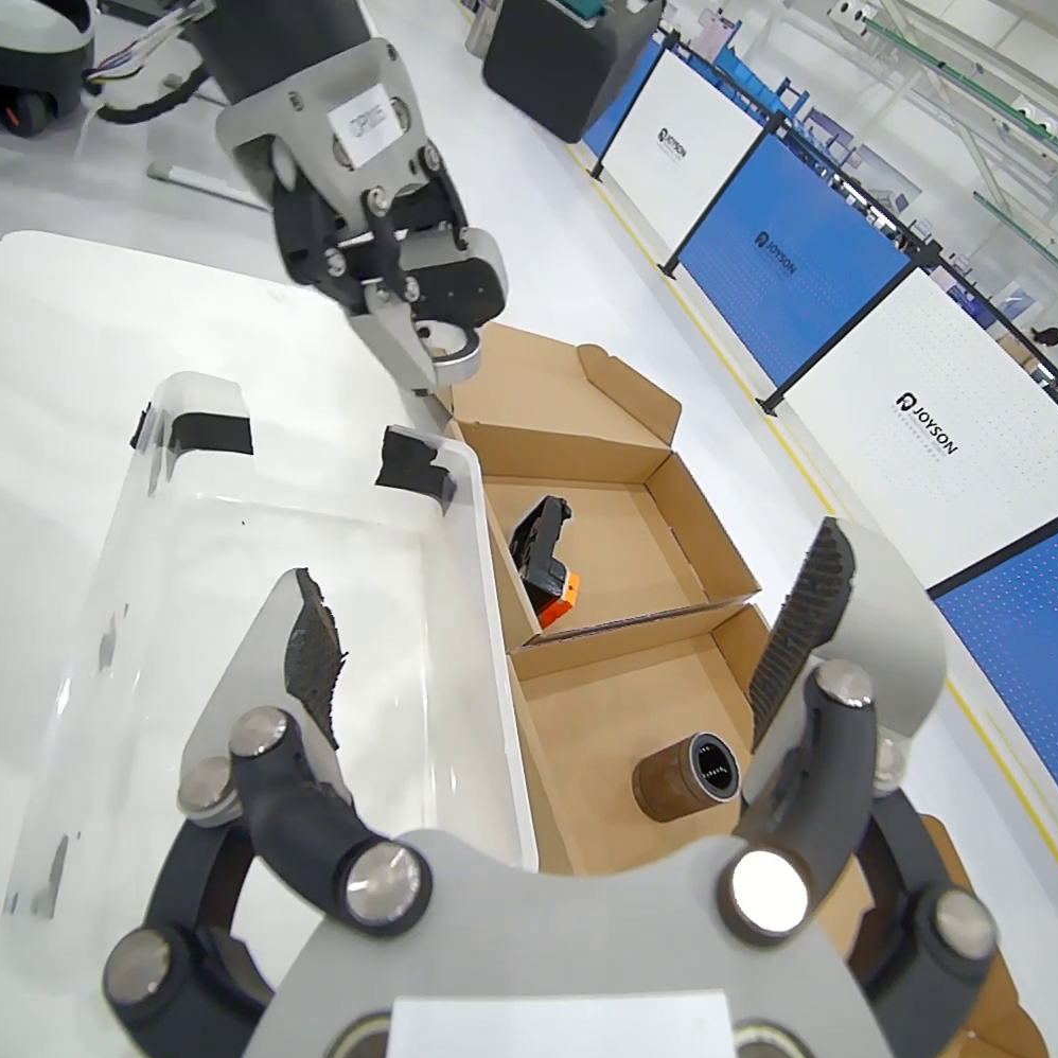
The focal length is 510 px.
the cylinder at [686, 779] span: 83mm
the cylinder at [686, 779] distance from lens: 365mm
